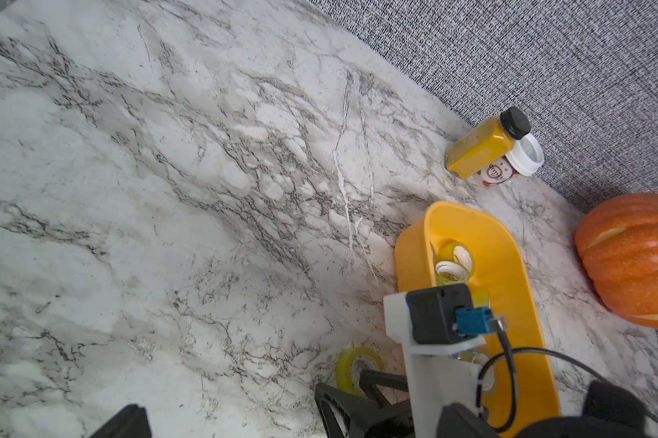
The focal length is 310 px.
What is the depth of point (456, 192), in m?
0.47
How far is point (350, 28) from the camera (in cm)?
50.7
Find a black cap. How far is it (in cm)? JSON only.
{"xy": [514, 121], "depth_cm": 39.6}
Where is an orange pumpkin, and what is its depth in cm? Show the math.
Pixel: (630, 263)
Opposite edges: (645, 193), (645, 326)
Apparent size = 326 - 193 = 133 px
True size ~ 19.9 cm
Distance from the camera = focal length * true size / apparent size = 310 * 19.9 / 133 = 46.4 cm
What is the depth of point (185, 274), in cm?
26.7
